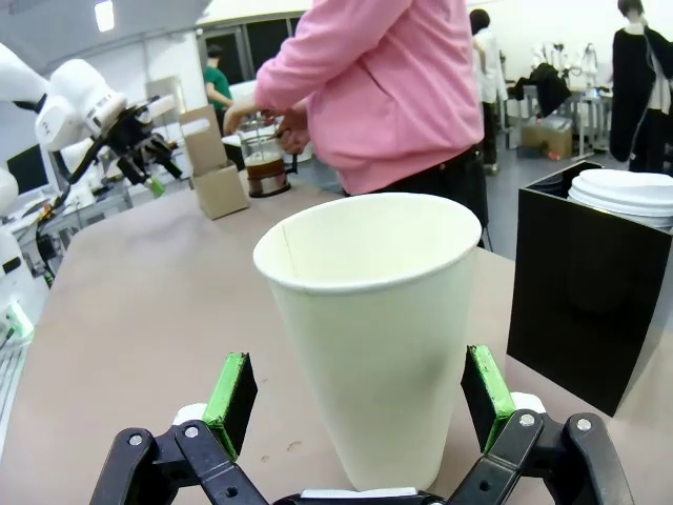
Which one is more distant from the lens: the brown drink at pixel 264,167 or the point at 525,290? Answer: brown drink at pixel 264,167
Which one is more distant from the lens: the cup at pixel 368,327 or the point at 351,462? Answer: point at 351,462
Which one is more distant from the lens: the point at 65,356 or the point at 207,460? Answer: point at 65,356
